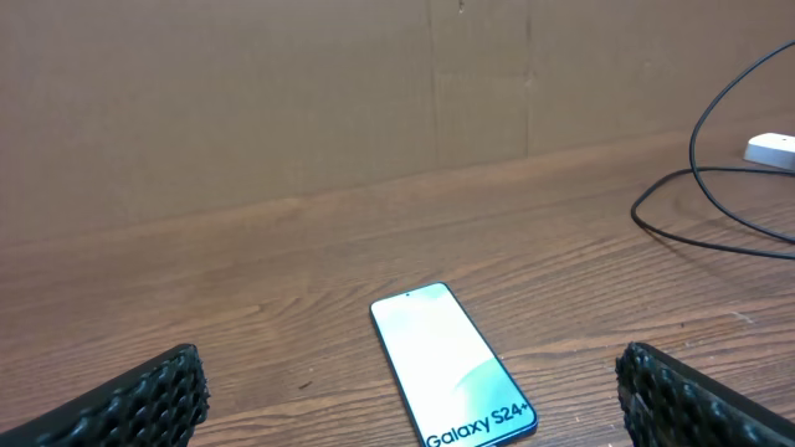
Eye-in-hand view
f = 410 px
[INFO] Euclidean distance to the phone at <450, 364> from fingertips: 21.4 cm
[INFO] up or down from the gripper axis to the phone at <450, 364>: down
